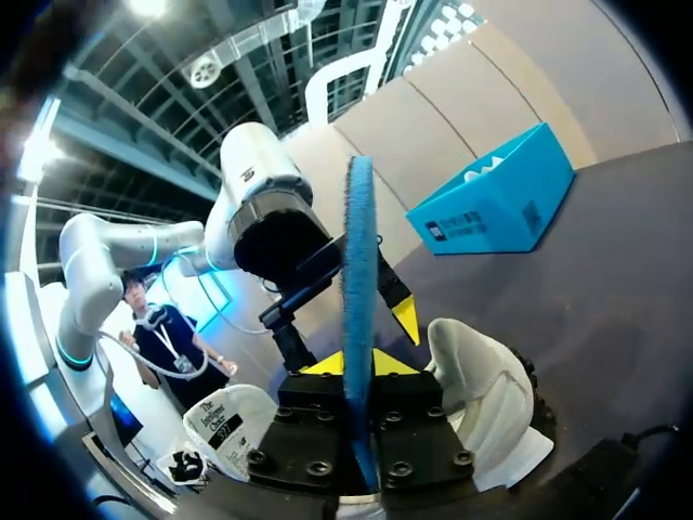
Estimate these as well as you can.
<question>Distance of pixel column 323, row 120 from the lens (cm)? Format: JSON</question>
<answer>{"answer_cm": 495.1}</answer>
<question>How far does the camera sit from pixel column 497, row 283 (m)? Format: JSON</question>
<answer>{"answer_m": 0.299}</answer>
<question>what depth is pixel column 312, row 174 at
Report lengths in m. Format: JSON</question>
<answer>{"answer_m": 1.565}</answer>
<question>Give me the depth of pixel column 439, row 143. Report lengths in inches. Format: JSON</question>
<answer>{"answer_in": 64.3}</answer>
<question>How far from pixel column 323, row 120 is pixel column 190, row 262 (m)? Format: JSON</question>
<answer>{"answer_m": 5.831}</answer>
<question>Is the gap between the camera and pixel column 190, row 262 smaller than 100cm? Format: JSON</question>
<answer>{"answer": true}</answer>
